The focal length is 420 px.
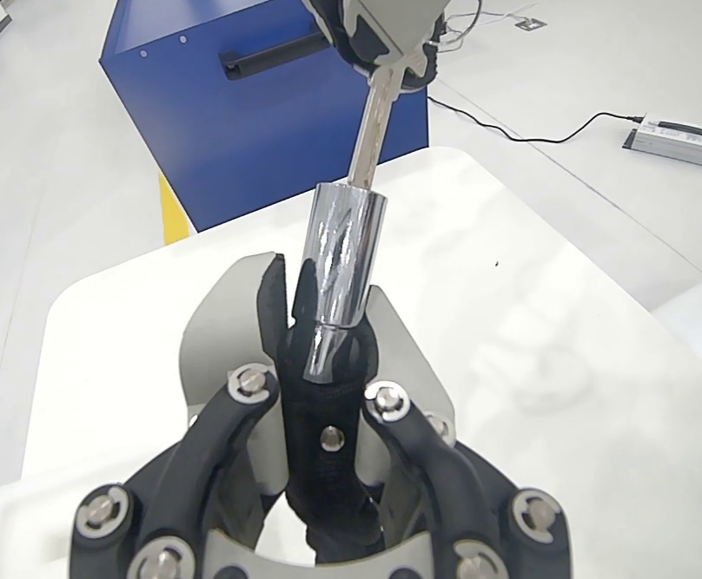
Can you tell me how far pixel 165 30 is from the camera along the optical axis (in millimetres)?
486

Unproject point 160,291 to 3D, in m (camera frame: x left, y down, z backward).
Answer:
(0.237, 0.002, -0.501)

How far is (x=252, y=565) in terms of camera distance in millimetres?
61

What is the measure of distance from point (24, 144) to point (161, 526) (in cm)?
317.7

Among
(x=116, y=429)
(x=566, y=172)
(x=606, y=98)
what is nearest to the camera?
(x=116, y=429)

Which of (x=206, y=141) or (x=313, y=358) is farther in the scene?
(x=206, y=141)

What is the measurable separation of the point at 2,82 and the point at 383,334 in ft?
15.494

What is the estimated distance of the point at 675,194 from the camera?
1308 mm

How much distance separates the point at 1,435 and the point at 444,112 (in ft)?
6.571

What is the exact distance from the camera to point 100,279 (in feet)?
1.756

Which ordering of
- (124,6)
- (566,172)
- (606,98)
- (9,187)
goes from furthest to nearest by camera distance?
(9,187), (606,98), (566,172), (124,6)

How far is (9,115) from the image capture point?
8.984ft

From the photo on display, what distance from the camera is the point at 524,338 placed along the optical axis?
15.05 inches

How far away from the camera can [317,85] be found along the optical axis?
21.68 inches

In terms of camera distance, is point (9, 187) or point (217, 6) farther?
point (9, 187)

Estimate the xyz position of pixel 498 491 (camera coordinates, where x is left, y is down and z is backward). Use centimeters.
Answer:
(-2.9, 3.9, -8.1)

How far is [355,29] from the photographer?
10.9 centimetres

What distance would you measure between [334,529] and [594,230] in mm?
1392

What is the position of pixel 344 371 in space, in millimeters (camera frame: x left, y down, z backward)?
(2, 22, -111)

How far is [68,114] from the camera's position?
2530mm

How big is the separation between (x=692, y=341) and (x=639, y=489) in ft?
1.525

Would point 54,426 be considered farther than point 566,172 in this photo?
No

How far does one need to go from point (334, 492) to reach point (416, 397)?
3.9 cm
